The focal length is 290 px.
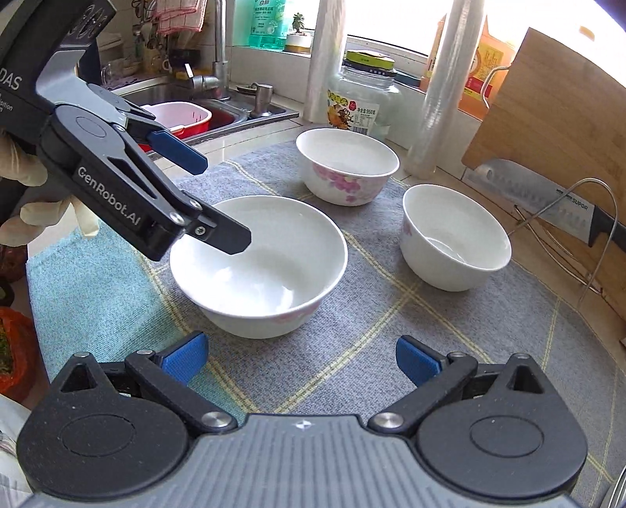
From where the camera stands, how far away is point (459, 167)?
0.400 meters

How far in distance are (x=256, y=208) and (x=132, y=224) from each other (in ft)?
0.411

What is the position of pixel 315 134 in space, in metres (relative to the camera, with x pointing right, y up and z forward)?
(0.015, 0.153, 0.312)

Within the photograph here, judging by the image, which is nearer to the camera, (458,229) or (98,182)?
(98,182)

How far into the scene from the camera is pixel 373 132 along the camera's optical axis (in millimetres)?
396

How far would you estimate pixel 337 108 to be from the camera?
38.3 cm

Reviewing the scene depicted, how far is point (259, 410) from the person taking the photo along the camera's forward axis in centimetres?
16.0

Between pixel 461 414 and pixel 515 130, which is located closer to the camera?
pixel 461 414

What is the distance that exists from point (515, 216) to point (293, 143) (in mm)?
361

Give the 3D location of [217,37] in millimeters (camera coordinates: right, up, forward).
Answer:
(-178, 481, 449)

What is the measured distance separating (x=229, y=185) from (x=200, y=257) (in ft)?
0.459

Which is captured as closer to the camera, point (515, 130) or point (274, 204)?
point (274, 204)

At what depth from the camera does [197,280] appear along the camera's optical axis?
186 mm

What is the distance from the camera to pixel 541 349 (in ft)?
0.670

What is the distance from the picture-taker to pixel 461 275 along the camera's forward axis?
0.656ft

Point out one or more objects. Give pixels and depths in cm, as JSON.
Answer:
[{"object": "sink", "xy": [219, 113], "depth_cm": 50.1}]

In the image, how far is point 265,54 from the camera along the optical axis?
556mm

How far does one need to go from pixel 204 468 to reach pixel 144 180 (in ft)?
0.345
